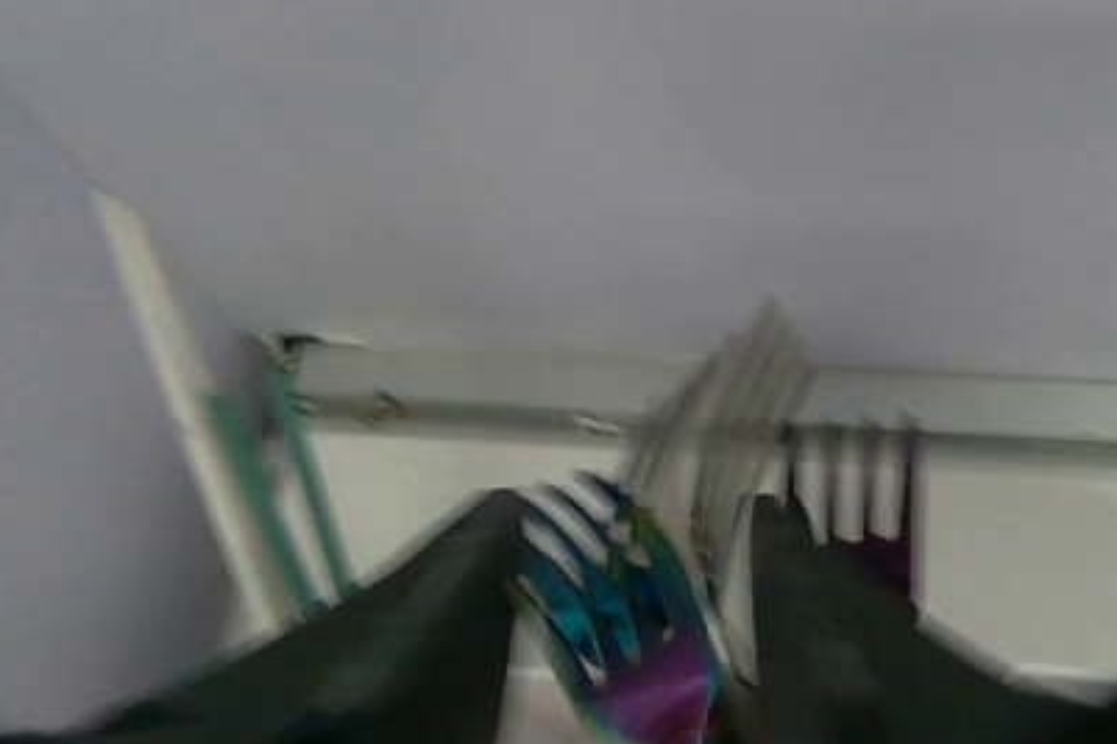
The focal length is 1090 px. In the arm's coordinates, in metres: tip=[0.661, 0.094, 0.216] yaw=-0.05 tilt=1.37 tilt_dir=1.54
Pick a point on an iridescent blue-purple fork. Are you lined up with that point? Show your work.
Iridescent blue-purple fork: at (630, 625)
Spot straight below the gripper: (647, 555)
Offset right in the image: about -0.002 m
Offset up in the image: about -0.010 m
Image right, in the arm's axes = (cos(yaw), sin(yaw)) = (cos(-0.05), sin(-0.05)) = (0.999, -0.050)
Image up, in the arm's axes = (-sin(yaw), cos(yaw)) = (0.050, 0.999)
Move = offset right * image right + offset up * image up = -0.002 * (0.999, -0.050) + (-0.010) * (0.050, 0.999) = (-0.002, -0.010) m
New position = tip + move = (0.661, 0.094) + (-0.002, -0.010) = (0.659, 0.084) m
Distance to move = sqrt((-0.002)^2 + (-0.010)^2) = 0.010 m
Lined up (within 0.02 m)? 0.010 < 0.02, so yes
